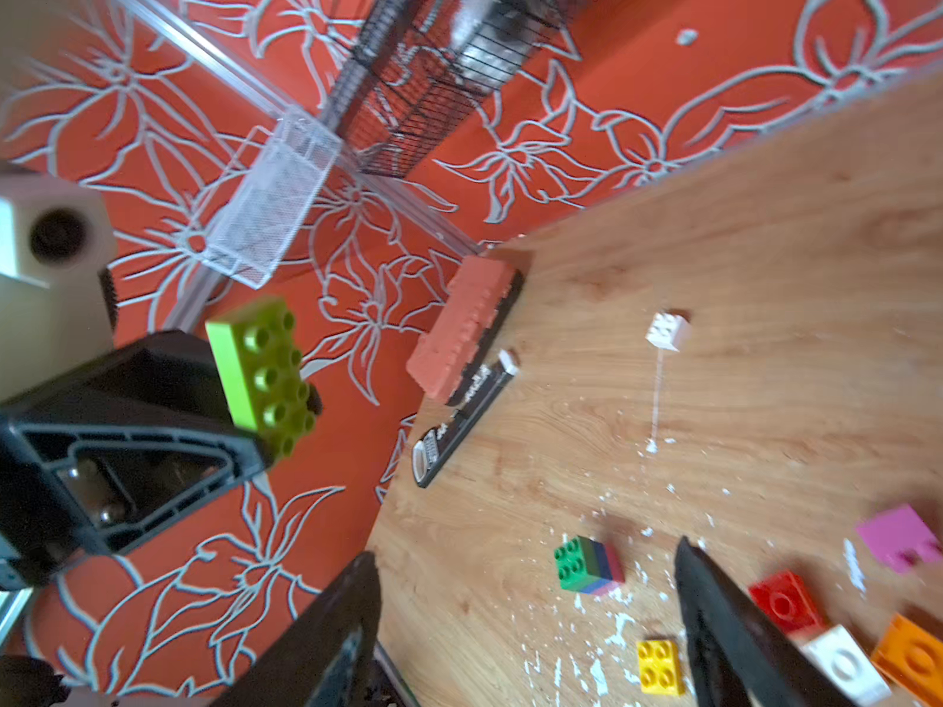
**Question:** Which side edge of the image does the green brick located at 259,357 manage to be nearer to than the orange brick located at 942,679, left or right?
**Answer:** left

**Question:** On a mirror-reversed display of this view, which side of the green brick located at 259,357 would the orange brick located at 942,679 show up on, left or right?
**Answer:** left

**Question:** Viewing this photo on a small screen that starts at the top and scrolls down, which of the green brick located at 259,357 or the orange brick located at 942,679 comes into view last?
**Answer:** the orange brick

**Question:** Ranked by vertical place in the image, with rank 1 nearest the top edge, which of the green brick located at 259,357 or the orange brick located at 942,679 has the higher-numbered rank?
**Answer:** the orange brick

